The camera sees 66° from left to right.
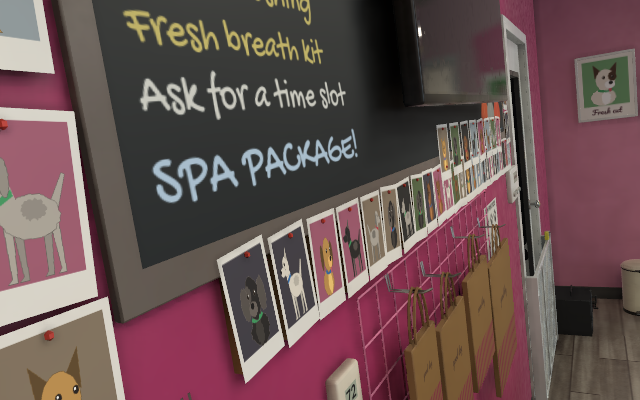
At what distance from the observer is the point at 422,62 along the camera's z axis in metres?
0.89

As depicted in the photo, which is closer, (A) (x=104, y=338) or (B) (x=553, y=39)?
(A) (x=104, y=338)

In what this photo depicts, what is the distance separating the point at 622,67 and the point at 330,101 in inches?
148.03

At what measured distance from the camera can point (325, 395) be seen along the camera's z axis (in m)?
0.74

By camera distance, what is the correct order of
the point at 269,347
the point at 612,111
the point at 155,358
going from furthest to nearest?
1. the point at 612,111
2. the point at 269,347
3. the point at 155,358

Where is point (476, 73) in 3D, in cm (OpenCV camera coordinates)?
(41.2, -33.3, 129.5)

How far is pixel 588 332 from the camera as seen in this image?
342.6cm

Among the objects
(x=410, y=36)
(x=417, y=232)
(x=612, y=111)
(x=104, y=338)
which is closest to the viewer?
(x=104, y=338)

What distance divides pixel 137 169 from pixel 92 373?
0.574ft

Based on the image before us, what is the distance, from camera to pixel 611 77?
372.1 centimetres

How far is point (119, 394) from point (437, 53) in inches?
32.53

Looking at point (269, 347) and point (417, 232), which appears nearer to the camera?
point (269, 347)

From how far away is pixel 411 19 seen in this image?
2.841ft

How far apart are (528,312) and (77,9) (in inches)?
104.20

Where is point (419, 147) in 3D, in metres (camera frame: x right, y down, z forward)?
(0.234, -0.124, 1.158)

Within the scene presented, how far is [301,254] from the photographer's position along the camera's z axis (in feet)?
2.22

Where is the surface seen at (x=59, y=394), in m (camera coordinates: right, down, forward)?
(-0.196, 0.146, 0.370)

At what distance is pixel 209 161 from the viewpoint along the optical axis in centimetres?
52.8

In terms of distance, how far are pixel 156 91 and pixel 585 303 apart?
3.64m

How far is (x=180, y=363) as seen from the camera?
1.619 feet

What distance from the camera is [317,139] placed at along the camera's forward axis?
735 millimetres

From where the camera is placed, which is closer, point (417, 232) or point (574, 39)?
point (417, 232)

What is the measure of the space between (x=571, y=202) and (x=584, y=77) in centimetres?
99.3
